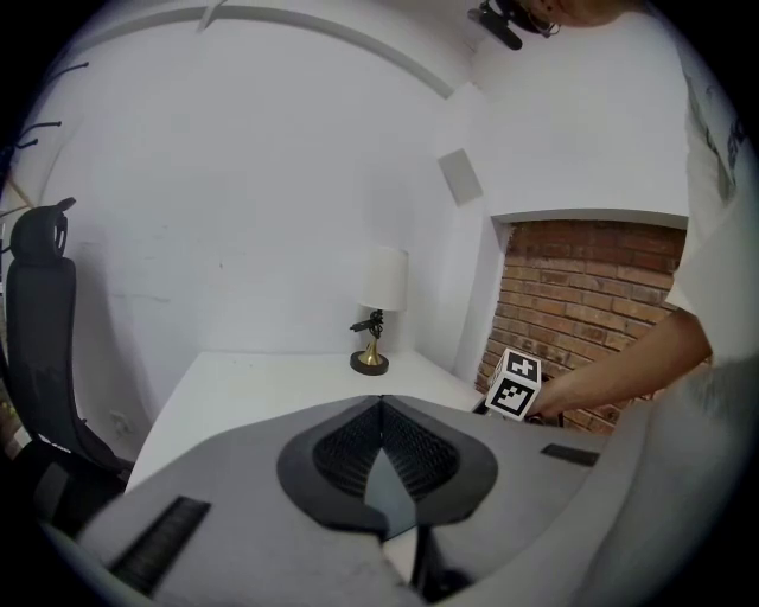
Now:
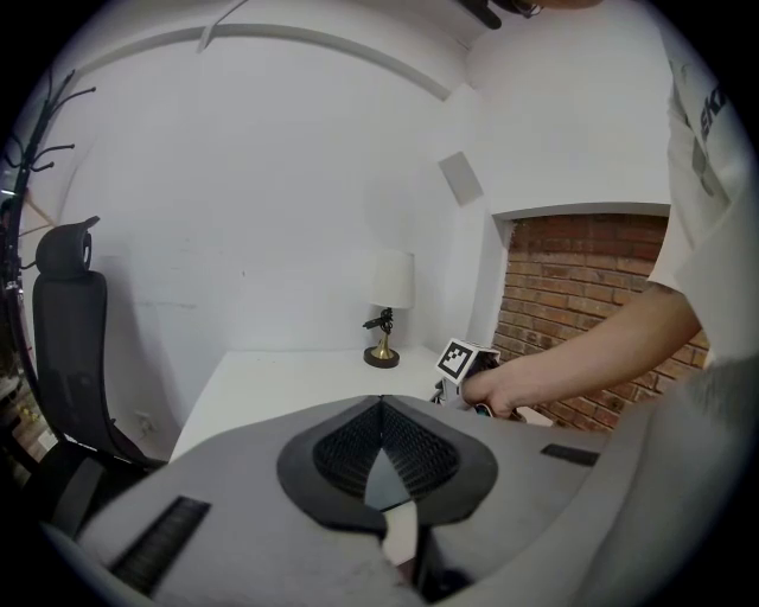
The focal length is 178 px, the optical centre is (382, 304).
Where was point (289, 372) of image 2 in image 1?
[267, 378]
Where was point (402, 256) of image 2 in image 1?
[396, 254]
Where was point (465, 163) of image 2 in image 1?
[466, 160]
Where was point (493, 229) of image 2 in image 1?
[492, 231]
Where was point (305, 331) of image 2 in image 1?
[287, 332]
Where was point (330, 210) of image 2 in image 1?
[320, 201]
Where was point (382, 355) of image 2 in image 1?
[370, 360]
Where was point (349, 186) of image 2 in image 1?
[342, 177]
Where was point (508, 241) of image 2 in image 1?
[505, 244]
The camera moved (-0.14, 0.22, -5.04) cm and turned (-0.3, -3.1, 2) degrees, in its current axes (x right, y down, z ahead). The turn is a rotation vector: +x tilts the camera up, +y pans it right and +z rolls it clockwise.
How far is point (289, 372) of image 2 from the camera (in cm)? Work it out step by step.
Same point in image 1: (267, 378)
Lens distortion: too large to triangulate
Estimated depth ≈ 46.5 cm
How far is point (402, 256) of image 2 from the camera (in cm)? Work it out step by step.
Same point in image 1: (396, 254)
Lens distortion: small
Corrected for the turn = (396, 254) rotated by (0.3, 3.1, -2) degrees = (404, 252)
Parallax in y = 252 - 256 = -4 px, too small to triangulate
Estimated depth ≈ 54.1 cm
